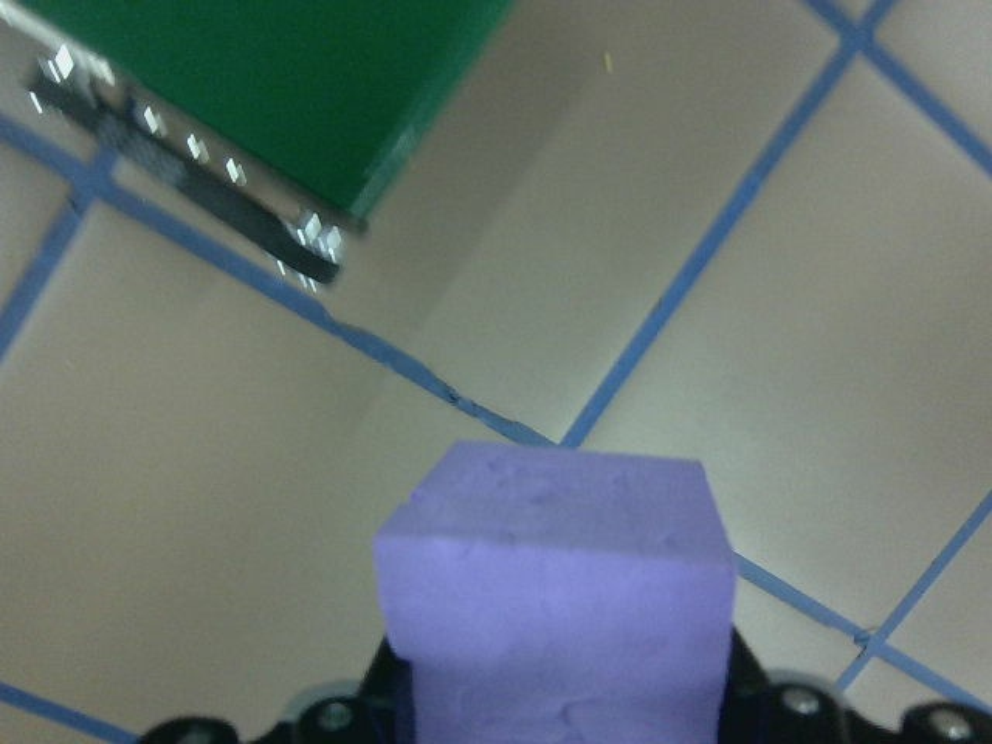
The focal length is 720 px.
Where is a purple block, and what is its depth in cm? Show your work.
Location: (558, 589)
Endpoints: (378, 592), (735, 592)
Size in pixels = 735 − 378 = 357 px
Real size ≈ 5.8 cm
Distance = focal length × real size / size in pixels = 720 × 5.8 / 357 = 11.7 cm
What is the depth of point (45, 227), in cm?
29.0
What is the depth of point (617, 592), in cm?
11.5
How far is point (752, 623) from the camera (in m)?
0.405
